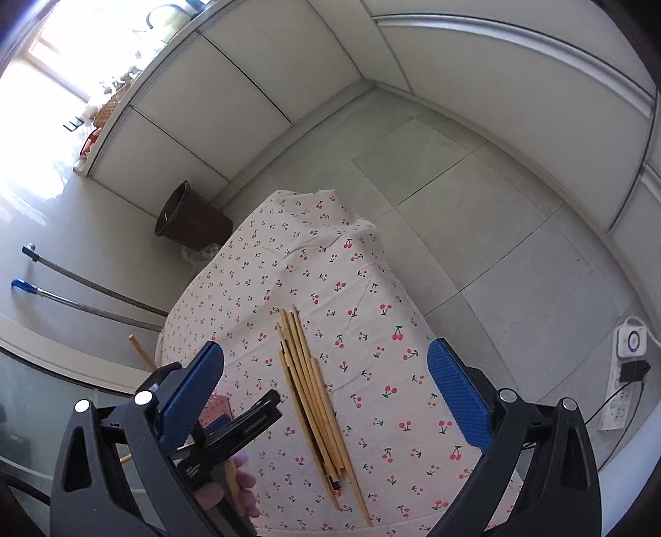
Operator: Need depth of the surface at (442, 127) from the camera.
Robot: about 26.3 inches
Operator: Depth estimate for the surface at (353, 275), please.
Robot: about 13.2 inches
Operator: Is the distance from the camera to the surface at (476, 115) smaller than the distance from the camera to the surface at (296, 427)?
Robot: nope
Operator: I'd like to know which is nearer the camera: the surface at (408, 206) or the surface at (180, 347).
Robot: the surface at (180, 347)
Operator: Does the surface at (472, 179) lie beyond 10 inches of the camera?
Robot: yep
